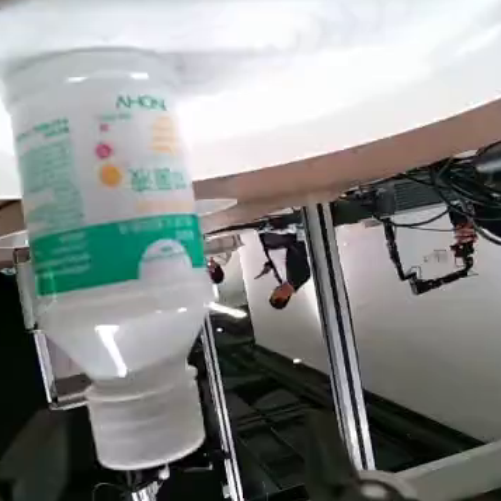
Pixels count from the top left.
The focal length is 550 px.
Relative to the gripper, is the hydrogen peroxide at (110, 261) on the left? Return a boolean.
true

